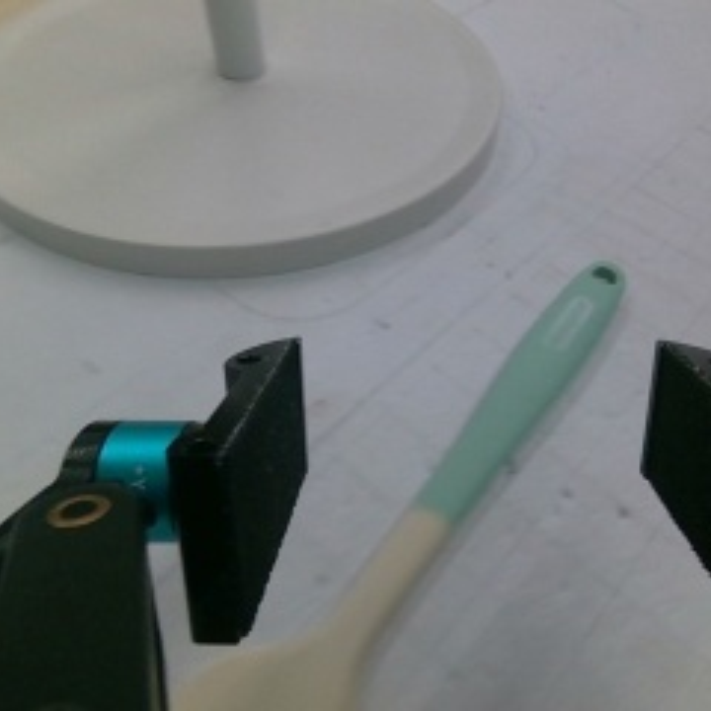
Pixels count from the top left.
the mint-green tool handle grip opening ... 1.7cm
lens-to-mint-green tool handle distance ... 18.6cm
